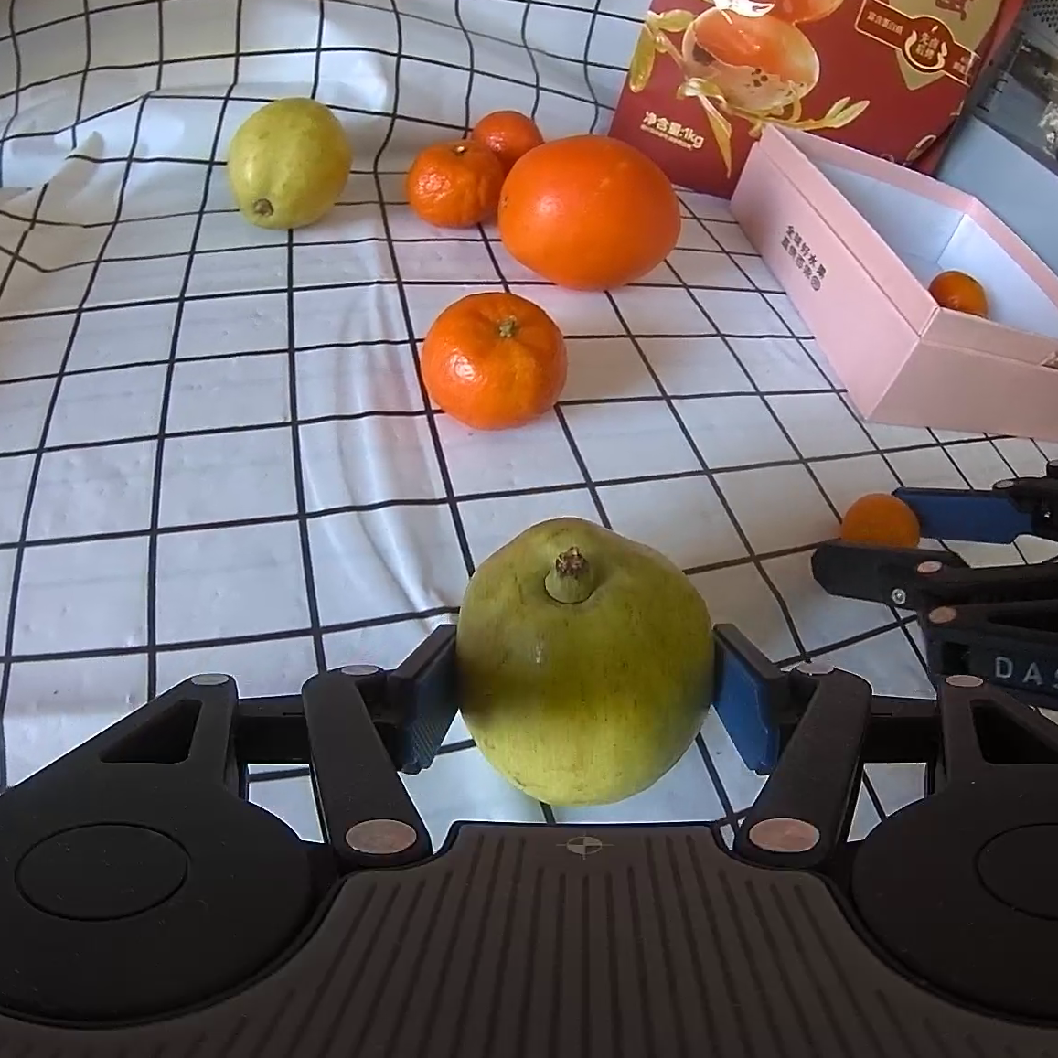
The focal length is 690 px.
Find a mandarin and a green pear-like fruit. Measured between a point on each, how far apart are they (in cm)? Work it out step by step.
Mandarin: at (493, 359), depth ≈ 20.9 cm
Green pear-like fruit: at (580, 647), depth ≈ 11.2 cm
Difference across the image ≈ 7.0 cm
Depth difference = 20.9 - 11.2 = 9.7 cm
Distance = √(difference across the image² + depth difference²) = √(7.0² + 9.7²) = 12.0 cm
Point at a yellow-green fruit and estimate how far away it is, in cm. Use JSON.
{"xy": [289, 163], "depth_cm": 25.3}
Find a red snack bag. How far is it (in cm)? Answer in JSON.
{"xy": [836, 7], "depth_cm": 32.1}
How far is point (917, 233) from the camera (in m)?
0.443
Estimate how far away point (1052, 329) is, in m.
0.365
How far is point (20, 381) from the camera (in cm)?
19.3
